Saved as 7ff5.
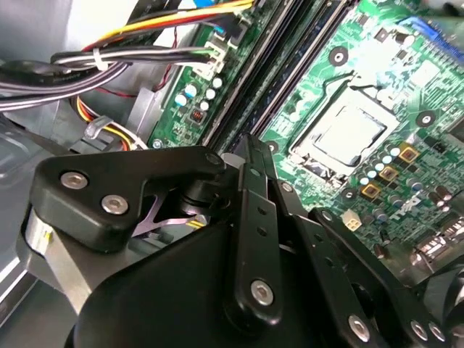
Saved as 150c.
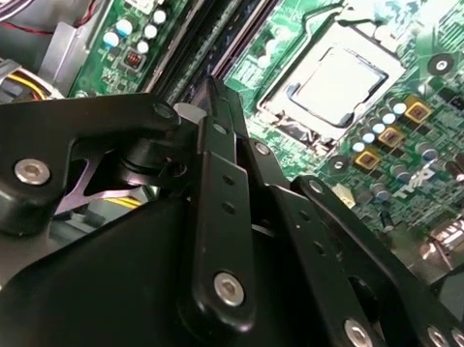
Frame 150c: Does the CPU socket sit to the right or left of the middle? right
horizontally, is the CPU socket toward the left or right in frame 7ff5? right
